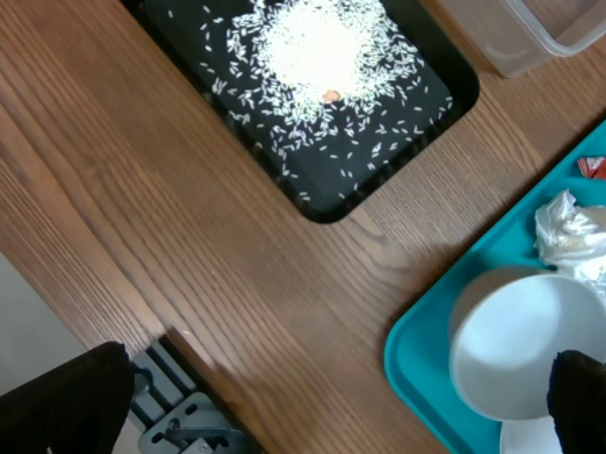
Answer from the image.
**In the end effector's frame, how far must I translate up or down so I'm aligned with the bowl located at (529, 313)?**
Move the gripper 16.0 centimetres down.

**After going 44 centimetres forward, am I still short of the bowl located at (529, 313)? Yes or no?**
No

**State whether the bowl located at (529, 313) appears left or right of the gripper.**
Right, that's it.

